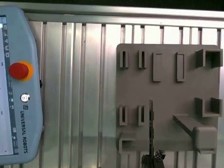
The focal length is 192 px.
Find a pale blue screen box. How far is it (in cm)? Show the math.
Location: (9, 110)
Opposite edges: (14, 7), (14, 163)
Span in the image = 163 - 7 = 156 px
Real span ≈ 28.9 cm
Depth = focal length × real span / span in the image = 192 × 28.9 / 156 = 35.6 cm
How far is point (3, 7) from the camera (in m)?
0.346
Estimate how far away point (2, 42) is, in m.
0.346
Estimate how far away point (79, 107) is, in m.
0.386
